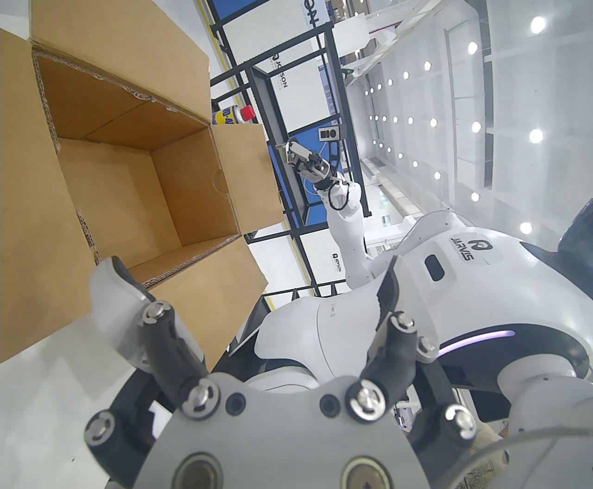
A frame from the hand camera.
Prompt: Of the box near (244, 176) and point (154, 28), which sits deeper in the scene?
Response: the box near (244, 176)

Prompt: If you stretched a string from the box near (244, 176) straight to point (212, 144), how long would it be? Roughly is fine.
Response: 0.1m

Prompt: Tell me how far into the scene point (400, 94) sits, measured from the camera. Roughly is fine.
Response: 5.0m

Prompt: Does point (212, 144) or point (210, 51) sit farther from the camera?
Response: point (210, 51)

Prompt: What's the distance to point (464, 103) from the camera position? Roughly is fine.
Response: 3.6m

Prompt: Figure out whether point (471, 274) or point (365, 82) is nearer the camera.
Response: point (471, 274)

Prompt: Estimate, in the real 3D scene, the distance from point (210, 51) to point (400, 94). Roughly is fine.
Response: 4.8m

